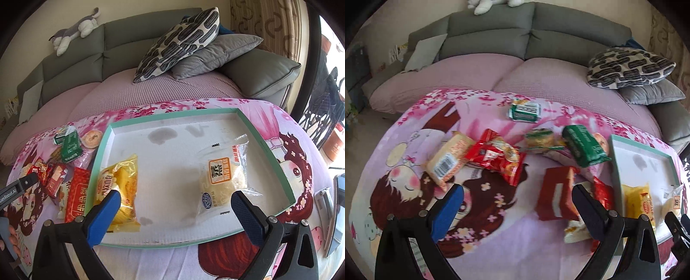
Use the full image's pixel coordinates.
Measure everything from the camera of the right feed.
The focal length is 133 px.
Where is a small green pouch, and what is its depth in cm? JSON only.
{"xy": [525, 112], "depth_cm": 25.9}
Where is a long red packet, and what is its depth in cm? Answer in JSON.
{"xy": [602, 194], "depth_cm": 15.5}
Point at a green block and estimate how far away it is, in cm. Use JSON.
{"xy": [584, 146], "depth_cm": 17.1}
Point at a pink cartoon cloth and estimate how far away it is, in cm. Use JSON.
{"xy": [410, 133], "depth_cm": 23.4}
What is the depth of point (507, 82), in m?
0.429
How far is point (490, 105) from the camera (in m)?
0.310
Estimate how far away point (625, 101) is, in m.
0.361
